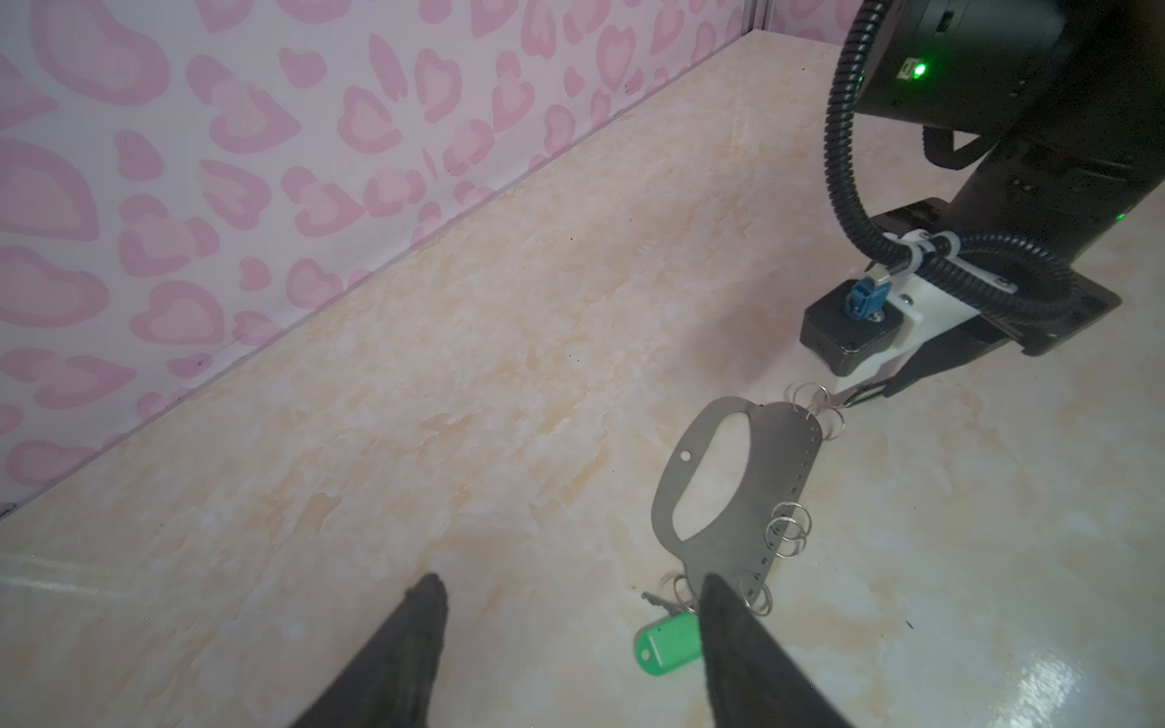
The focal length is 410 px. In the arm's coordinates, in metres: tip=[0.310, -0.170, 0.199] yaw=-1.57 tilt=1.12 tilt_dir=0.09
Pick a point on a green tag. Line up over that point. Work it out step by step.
Green tag: pixel (665, 643)
Spot straight below the gripper: (619, 658)
Offset right in the picture ≈ 0.028 m
Offset up in the picture ≈ 0.006 m
Picture right, in the arm's axes = (cos(yaw), sin(yaw)) = (cos(-1.57), sin(-1.57)) = (0.001, -1.000)
Picture up, in the arm's axes = (-sin(yaw), cos(yaw)) = (1.000, 0.001)
Move = offset right × picture right + offset up × picture up = 0.028 × (0.001, -1.000) + 0.006 × (1.000, 0.001) = (0.006, -0.028) m
Goal = tip + move = (0.310, -0.170) + (0.006, -0.028) = (0.316, -0.198) m
Length of the move = √(0.006² + (-0.028)²) = 0.029 m
Lined up to begin with (within 0.02 m)? 0.029 ≥ 0.02, so no
